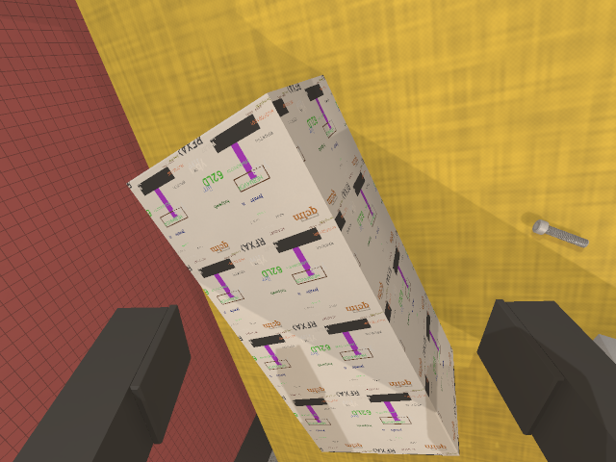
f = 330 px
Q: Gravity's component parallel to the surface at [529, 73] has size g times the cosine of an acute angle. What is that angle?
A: 90 deg
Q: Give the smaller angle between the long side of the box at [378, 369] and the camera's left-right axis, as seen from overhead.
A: 60 deg
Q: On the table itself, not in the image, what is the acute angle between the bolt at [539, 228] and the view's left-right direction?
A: 15 deg
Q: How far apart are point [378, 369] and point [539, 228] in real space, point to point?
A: 12 cm
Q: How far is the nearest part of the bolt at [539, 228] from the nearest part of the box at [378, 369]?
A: 7 cm
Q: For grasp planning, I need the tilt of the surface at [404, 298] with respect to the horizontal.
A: 90 deg
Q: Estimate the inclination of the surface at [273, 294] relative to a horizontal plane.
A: 0 deg
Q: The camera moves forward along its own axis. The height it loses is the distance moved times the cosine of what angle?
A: 35 deg
